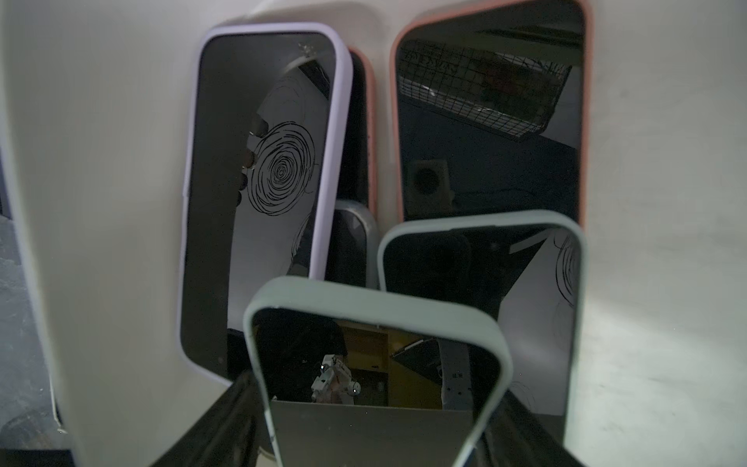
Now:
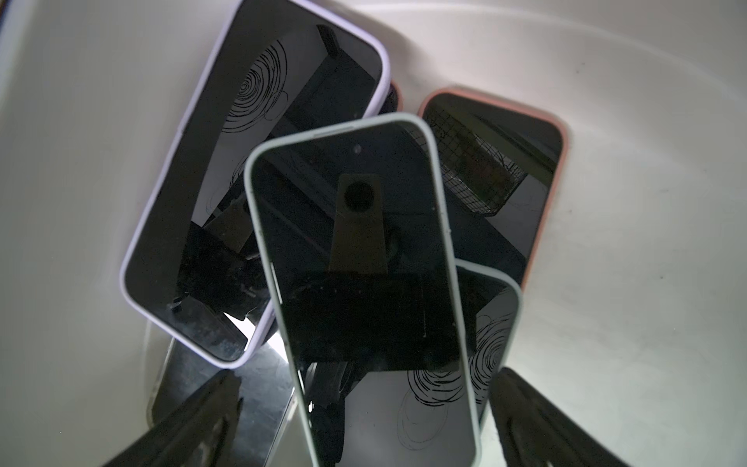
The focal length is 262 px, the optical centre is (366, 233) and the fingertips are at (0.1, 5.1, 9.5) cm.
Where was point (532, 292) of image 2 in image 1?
[596, 213]
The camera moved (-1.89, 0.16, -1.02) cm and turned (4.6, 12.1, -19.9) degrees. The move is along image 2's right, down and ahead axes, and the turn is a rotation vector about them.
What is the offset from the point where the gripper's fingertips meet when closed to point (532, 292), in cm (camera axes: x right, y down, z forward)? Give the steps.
Same point in image 1: (596, 213)
Lens distortion: small
With the camera's turn undone = (596, 213) rotated by (-4.6, -12.1, 19.9) degrees = (505, 295)
Shift in x = 505 - 532 = -27 px
Pixels from centre = 505 - 366 = 139 px
Depth = (focal length · move right - pixels from centre · move ahead) / shift = (262 · (-1.89) - 139 · (-1.02)) / (-27) = (-495.18 - (-141.78)) / (-27) = -353.4 / (-27) = 13.1 cm
Right of the camera = (x - centre x) · depth / focal length = (532 - 366) · 13.1 / 262 = 8.3 cm
Down from the camera = (y - centre y) · depth / focal length = (292 - 233) · 13.1 / 262 = 2.9 cm
Offset = (right, down, depth) - fingertips = (8.3, 2.9, 13.1) - (0.1, 5.1, 9.5) = (8.2, -2.2, 3.6) cm
Between the fingers? no
